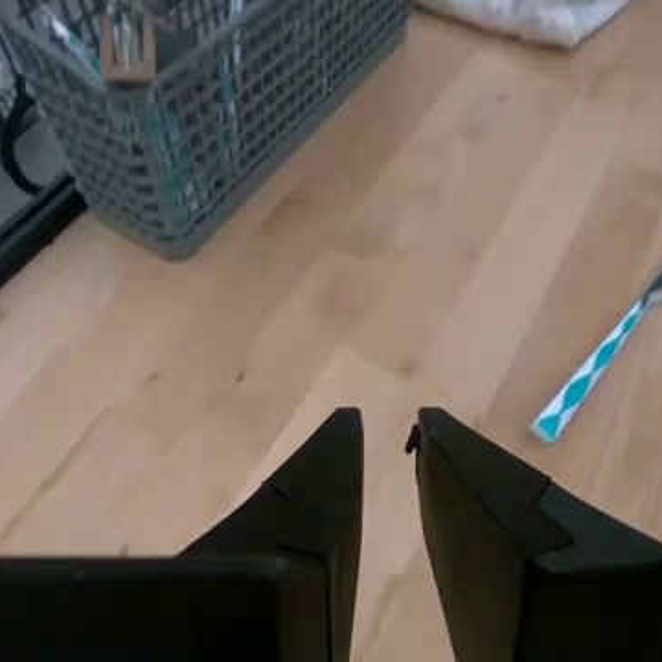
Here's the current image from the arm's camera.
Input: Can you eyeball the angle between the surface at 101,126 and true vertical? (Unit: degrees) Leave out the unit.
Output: 0
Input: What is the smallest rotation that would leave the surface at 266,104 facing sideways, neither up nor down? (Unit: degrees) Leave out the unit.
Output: 1
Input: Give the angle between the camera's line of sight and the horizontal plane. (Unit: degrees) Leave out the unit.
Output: 59
